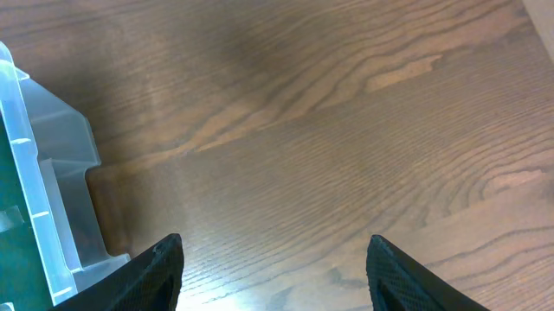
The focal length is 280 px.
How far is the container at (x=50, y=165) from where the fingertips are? 19.3 cm.
